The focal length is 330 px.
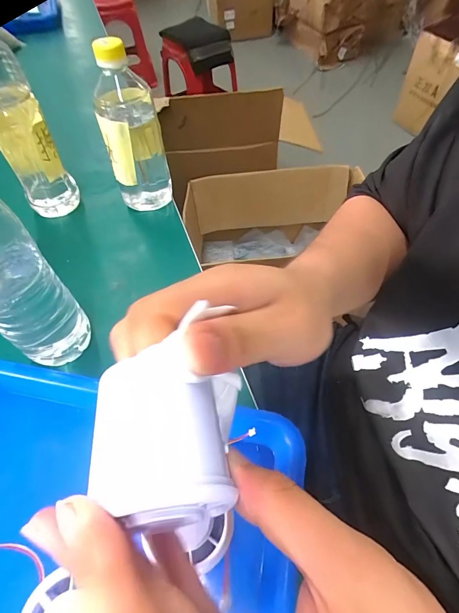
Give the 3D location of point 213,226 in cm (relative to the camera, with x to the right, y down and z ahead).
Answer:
(-5.2, -25.6, 107.6)

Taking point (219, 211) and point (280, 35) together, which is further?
point (280, 35)

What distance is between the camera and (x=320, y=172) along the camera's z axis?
100.4 centimetres

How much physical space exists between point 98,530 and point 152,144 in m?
0.414

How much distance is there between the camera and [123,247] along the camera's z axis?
420mm

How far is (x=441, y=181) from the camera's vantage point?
10.04 inches

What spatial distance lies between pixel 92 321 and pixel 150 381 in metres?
0.247

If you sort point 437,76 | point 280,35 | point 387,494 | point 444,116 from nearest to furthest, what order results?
point 444,116
point 387,494
point 437,76
point 280,35

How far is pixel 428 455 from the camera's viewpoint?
0.259m

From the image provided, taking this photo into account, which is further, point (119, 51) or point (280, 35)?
point (280, 35)

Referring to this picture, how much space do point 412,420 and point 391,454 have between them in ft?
0.110

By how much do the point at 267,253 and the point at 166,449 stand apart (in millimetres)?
1138

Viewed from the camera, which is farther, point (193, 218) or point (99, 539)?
point (193, 218)

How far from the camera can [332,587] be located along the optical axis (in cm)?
10.6

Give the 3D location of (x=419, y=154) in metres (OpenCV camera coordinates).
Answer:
(0.155, -0.124, 0.272)

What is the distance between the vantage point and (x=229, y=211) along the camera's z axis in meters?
1.051

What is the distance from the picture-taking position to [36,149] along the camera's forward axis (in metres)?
0.385

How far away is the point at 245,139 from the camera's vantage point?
3.537ft

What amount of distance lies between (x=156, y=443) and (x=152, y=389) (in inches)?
0.78

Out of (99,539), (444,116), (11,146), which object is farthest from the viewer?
(11,146)

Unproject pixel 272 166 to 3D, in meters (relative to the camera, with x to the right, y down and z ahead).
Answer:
(0.160, -0.520, 1.236)

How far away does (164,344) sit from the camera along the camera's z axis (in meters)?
0.137

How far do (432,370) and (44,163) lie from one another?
467 millimetres
